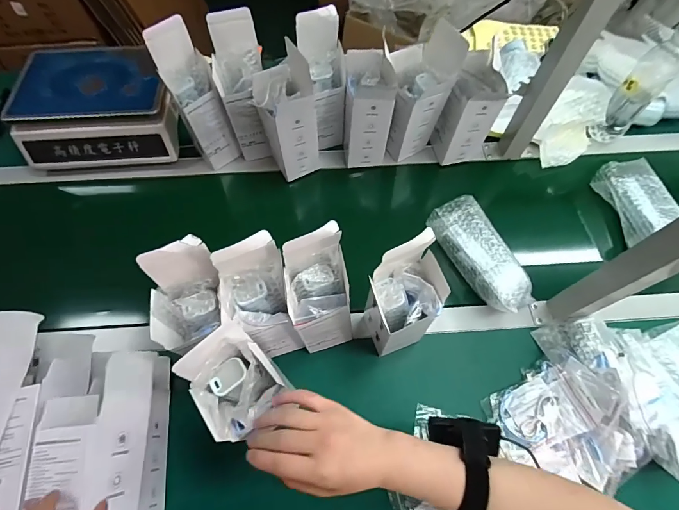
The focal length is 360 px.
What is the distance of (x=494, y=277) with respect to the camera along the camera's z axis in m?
0.57

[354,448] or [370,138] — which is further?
[370,138]

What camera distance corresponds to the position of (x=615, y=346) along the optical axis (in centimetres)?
51.7

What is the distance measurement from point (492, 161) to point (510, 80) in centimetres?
16.6

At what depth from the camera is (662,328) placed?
54.2 centimetres

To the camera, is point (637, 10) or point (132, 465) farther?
point (637, 10)

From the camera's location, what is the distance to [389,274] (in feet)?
1.40

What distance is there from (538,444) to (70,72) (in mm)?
979

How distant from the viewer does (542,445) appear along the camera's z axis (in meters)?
0.48

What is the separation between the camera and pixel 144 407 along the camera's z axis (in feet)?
1.42

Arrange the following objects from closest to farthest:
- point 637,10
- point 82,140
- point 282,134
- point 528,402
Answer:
point 528,402 → point 282,134 → point 82,140 → point 637,10

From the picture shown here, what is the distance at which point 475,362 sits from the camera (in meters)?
0.57

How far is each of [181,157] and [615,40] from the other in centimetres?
99.2

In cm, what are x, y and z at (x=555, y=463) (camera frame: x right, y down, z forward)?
(28.6, 27.7, 47.9)

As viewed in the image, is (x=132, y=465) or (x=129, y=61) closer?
(x=132, y=465)

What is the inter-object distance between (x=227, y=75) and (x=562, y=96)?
62.0 cm

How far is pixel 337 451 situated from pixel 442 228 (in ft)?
1.41

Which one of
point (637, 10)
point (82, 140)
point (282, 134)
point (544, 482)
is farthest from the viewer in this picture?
point (637, 10)

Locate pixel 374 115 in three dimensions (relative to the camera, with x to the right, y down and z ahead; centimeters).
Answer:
(5.9, -23.7, 61.2)

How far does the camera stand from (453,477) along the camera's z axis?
12.59 inches

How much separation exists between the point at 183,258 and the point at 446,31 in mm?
490

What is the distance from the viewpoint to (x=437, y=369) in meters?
0.56

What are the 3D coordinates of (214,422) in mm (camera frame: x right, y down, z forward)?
(-124, 166, 357)
